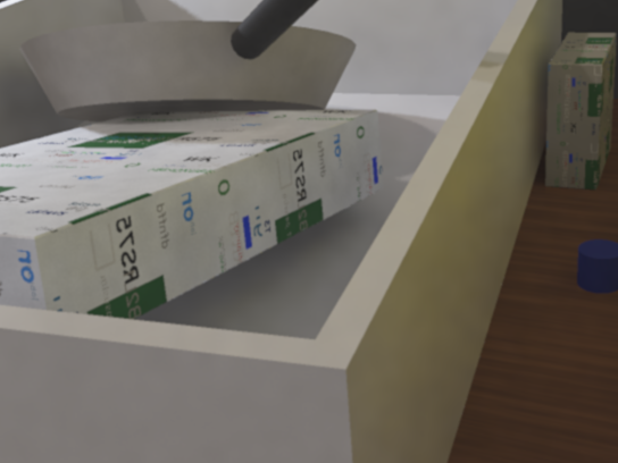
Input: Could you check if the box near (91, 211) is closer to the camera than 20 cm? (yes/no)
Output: No
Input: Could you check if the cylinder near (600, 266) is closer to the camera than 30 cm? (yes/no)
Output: No
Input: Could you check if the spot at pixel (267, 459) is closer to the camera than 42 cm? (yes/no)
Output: Yes
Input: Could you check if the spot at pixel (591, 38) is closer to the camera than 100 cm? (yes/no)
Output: Yes
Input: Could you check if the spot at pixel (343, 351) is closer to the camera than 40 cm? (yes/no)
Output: Yes
